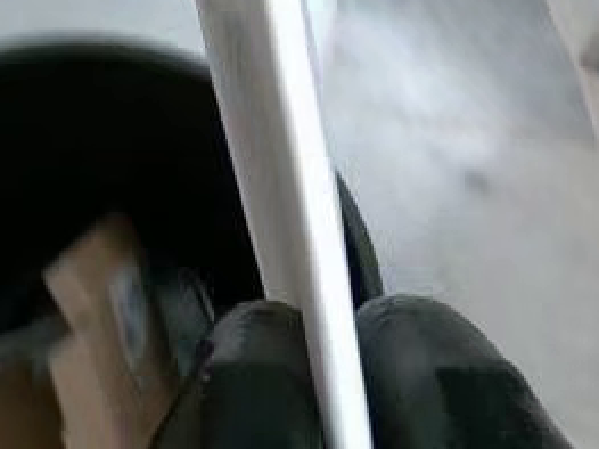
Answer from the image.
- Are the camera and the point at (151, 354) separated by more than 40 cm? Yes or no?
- Yes.
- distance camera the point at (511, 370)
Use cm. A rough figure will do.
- 7 cm.
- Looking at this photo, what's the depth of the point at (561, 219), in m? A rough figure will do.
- 0.78 m.
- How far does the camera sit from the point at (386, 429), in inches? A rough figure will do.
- 3 in.
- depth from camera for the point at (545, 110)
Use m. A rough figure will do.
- 0.81 m.
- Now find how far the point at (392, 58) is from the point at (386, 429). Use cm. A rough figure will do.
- 75 cm.
